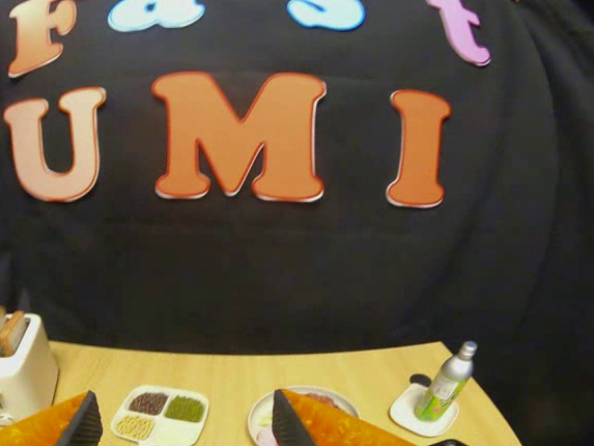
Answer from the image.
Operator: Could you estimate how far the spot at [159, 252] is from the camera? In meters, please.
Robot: Approximately 0.753 m
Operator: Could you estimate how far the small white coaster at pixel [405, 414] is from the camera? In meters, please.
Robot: Approximately 0.540 m
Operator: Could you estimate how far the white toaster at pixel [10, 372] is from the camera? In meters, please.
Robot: Approximately 0.316 m
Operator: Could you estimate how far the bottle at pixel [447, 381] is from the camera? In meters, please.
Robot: Approximately 0.489 m
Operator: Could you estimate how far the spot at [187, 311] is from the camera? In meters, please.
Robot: Approximately 0.804 m
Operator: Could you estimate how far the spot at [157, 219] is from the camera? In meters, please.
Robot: Approximately 0.731 m
